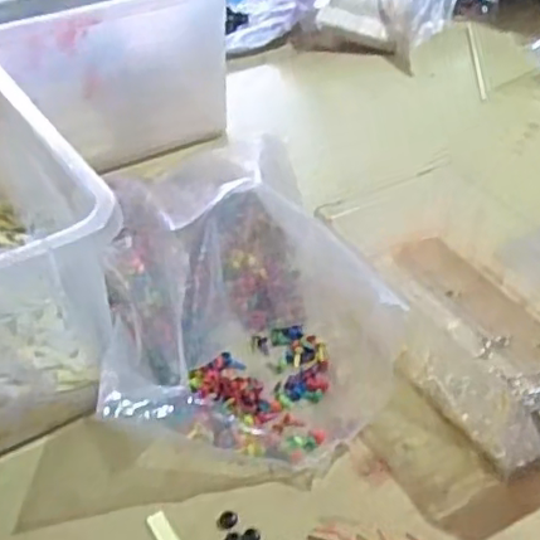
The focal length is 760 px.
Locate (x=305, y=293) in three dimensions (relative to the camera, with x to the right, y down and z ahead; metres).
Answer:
(0.027, 0.018, 0.569)

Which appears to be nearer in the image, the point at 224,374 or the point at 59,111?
the point at 224,374

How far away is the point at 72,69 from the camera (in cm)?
66.9

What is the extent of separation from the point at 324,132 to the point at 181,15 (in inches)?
7.41

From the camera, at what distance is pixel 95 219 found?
1.385 ft

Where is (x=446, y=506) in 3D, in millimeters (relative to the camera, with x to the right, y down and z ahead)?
(102, 136, 427)

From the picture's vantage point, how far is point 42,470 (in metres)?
0.459

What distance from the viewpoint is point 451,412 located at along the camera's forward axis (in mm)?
471

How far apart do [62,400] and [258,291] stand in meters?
0.167

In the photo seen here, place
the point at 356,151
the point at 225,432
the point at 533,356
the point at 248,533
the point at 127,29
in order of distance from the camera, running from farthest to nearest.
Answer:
the point at 356,151 > the point at 127,29 > the point at 533,356 > the point at 225,432 > the point at 248,533

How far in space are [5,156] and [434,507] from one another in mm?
425

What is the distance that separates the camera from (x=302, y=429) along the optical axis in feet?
1.544

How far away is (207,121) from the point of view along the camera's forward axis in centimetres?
77.0

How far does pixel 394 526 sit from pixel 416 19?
0.661m

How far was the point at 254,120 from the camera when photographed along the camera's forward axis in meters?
0.815

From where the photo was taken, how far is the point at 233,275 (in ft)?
1.903

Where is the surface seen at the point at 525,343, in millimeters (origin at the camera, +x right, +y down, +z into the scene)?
(179, 51, 526)

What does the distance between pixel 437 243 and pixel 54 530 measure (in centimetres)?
36.4

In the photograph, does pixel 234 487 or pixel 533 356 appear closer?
pixel 234 487

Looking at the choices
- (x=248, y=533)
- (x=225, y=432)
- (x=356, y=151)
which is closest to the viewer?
(x=248, y=533)

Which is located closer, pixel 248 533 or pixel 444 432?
pixel 248 533

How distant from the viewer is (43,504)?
1.446 ft

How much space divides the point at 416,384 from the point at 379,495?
0.291 ft
